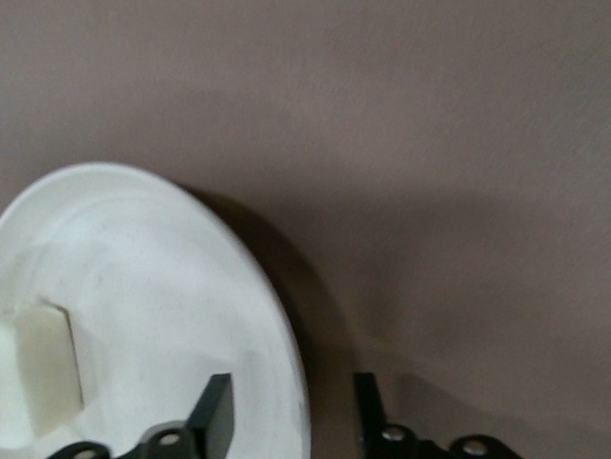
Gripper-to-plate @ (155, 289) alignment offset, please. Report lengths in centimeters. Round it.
6 to the left and 3 up

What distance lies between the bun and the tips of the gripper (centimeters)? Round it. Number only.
13

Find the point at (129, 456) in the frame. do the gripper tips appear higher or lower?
higher

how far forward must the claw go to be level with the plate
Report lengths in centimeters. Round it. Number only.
4

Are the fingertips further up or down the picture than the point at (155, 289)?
down

